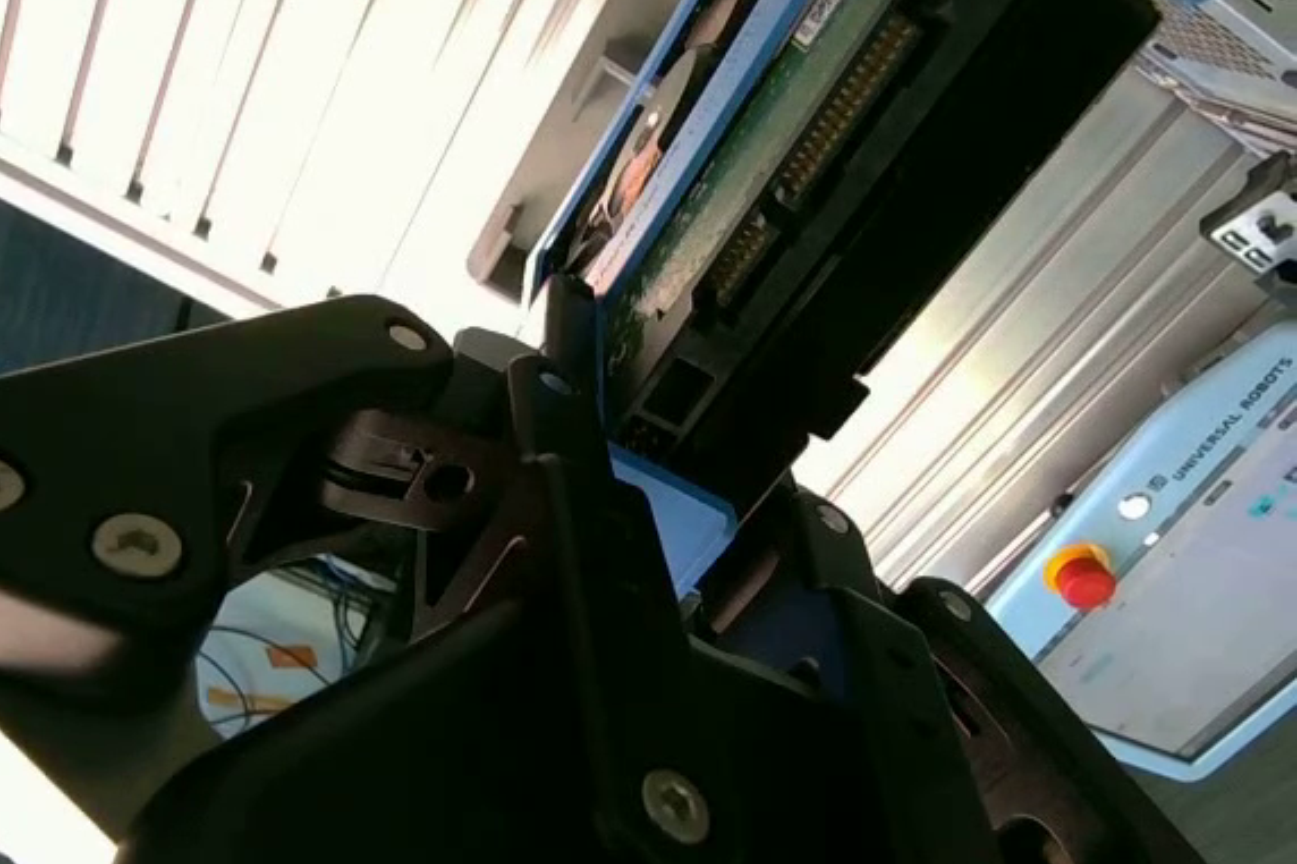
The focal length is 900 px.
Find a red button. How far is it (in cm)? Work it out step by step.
Position in the image: (1082, 583)
Opposite edges: (1065, 564), (1105, 604)
Size in pixels = sqrt((1105 - 1065)**2 + (604 - 564)**2) = 57 px
Actual size ~ 3.2 cm
Distance from the camera = focal length * actual size / size in pixels = 900 * 3.2 / 57 = 50.5 cm
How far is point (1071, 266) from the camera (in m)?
0.472
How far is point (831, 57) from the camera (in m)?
0.116
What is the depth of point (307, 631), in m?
1.574
